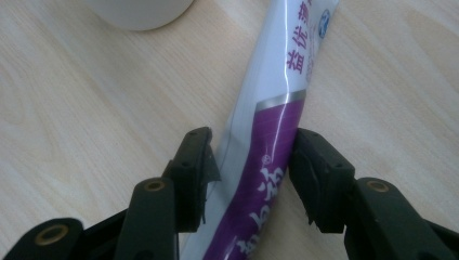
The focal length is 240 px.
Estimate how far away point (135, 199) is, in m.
0.061
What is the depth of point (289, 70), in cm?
9.3
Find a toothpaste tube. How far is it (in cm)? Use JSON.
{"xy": [252, 155], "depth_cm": 7.8}
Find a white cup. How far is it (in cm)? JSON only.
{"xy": [132, 14], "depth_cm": 11.7}
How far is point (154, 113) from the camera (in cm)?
13.1
